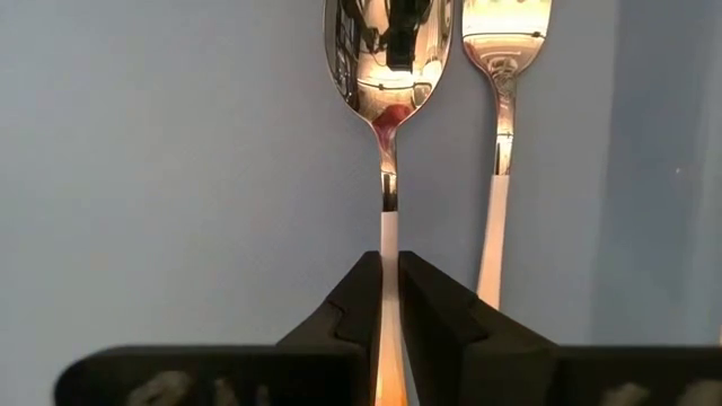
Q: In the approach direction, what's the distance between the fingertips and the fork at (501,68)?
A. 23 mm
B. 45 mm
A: A
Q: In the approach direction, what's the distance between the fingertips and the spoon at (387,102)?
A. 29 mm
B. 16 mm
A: B
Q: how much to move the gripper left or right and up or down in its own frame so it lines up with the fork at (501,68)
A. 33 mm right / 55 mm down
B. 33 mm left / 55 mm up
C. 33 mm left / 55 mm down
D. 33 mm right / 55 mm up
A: D
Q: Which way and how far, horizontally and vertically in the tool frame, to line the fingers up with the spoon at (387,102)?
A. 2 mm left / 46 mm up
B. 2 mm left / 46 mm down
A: A
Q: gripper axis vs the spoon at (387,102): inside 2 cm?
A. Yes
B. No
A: B
